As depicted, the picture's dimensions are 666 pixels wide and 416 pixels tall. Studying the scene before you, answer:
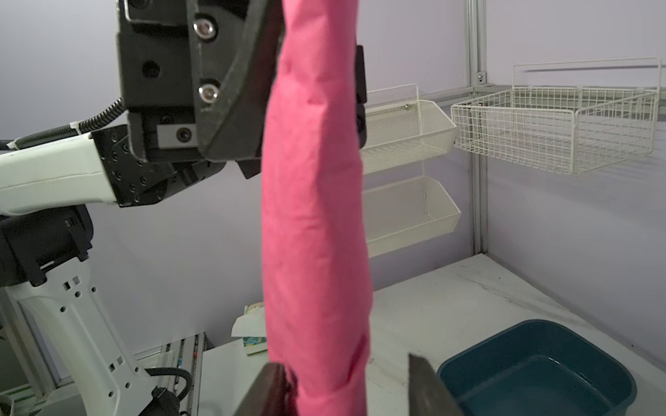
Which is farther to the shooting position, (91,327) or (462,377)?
(462,377)

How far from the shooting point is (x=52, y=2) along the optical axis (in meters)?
0.557

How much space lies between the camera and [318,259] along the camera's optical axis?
0.232 feet

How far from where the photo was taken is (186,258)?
75.1cm

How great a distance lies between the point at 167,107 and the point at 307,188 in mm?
101

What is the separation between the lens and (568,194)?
2.150ft

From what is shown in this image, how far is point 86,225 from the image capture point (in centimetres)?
41.2

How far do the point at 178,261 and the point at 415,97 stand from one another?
0.616 meters

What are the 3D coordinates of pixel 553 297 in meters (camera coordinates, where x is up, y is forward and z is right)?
(-0.180, 0.758, 0.481)

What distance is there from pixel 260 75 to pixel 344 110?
0.124 ft

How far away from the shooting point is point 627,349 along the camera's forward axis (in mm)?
582

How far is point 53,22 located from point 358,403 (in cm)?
75.2

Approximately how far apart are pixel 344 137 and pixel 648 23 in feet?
2.064

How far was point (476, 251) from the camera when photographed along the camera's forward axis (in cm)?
94.8

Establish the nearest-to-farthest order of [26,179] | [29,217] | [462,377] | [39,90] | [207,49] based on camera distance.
[207,49] < [26,179] < [29,217] < [462,377] < [39,90]

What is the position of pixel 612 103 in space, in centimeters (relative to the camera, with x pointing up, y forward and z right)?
(15.0, 50.5, 42.7)

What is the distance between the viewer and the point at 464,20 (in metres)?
0.759

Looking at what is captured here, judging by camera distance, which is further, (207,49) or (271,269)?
(207,49)

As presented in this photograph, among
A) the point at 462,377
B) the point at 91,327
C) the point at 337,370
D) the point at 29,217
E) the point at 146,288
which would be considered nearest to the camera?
the point at 337,370

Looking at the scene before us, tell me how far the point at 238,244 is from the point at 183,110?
0.654 m

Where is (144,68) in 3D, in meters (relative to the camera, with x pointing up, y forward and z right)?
(0.051, 0.133, -0.073)

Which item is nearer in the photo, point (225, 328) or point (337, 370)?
point (337, 370)

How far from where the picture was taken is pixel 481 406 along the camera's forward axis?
0.539 meters
